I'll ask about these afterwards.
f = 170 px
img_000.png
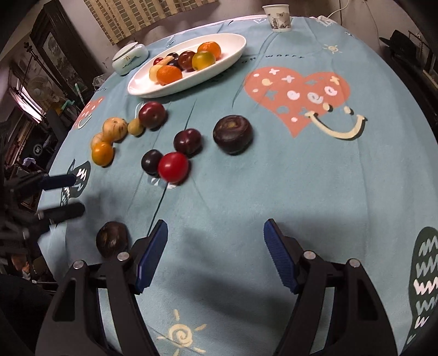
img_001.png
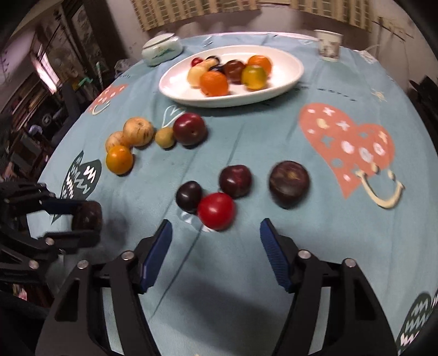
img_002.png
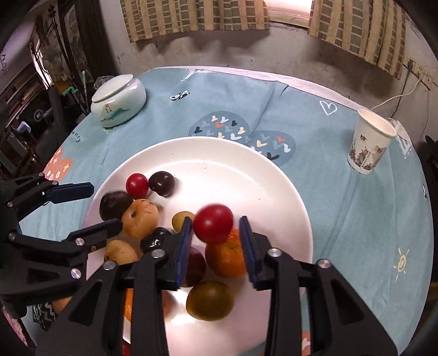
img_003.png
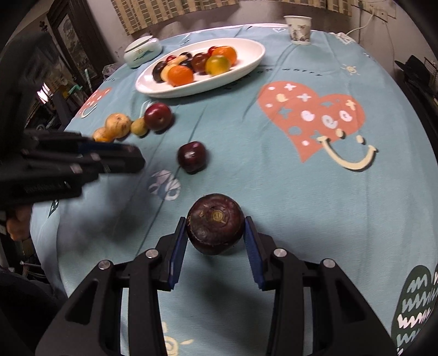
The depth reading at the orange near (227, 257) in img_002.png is 12.3 cm.
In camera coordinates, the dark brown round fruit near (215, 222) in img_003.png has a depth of 10.6 cm.
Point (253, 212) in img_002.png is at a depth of 17.7 cm.
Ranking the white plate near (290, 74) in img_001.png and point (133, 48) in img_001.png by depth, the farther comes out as point (133, 48) in img_001.png.
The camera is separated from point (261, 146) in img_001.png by 17.8 cm.
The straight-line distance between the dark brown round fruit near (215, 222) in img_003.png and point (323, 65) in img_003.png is 34.0 cm.
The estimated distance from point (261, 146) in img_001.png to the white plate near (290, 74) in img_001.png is 16.5 cm.
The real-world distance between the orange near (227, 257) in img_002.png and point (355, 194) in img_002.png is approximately 19.2 cm.
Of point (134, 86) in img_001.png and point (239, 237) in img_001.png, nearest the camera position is point (239, 237) in img_001.png.
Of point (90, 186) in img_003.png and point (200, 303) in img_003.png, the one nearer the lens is point (200, 303) in img_003.png.
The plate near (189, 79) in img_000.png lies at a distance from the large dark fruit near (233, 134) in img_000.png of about 12.1 cm.
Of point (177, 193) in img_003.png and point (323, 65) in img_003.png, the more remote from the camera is point (323, 65) in img_003.png.
